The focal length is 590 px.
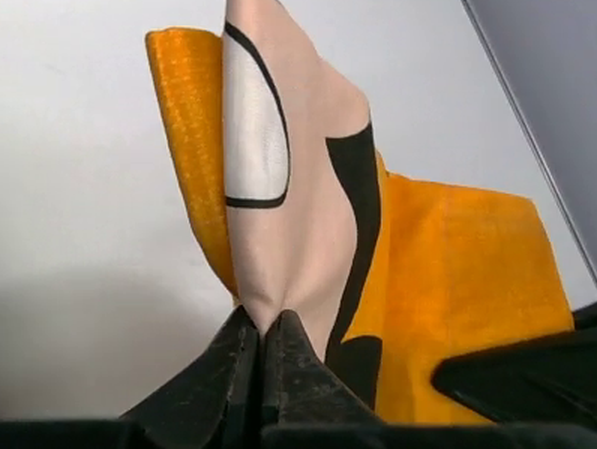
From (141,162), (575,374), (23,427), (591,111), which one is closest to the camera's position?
(23,427)

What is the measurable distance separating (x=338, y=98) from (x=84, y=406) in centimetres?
31.5

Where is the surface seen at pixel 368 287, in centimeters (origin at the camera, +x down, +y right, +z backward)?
(2.2, 2.4, -20.1)

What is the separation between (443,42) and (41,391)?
1.929 ft

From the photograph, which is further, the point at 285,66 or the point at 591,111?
the point at 591,111

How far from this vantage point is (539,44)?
0.715 m

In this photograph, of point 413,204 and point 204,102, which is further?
point 413,204

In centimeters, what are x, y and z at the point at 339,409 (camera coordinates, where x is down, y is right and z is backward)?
(2.6, 0.6, -8.2)

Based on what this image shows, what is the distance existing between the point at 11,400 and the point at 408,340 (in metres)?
0.279

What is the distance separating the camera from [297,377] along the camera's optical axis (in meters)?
0.095

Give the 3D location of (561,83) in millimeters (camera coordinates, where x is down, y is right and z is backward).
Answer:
(-167, 313, -706)

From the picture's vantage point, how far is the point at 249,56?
132 millimetres

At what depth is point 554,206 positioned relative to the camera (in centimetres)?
73.1

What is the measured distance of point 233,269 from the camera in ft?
0.433

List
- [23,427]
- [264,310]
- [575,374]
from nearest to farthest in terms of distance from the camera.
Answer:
[23,427]
[264,310]
[575,374]

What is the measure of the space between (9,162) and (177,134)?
346 millimetres

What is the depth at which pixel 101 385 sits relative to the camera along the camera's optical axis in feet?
1.326

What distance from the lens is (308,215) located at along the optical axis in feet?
0.502

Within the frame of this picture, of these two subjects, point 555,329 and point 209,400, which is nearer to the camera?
point 209,400

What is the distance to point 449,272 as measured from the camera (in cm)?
23.8

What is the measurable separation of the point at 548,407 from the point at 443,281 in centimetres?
6.2

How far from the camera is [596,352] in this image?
0.213 m

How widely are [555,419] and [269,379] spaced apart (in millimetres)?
170
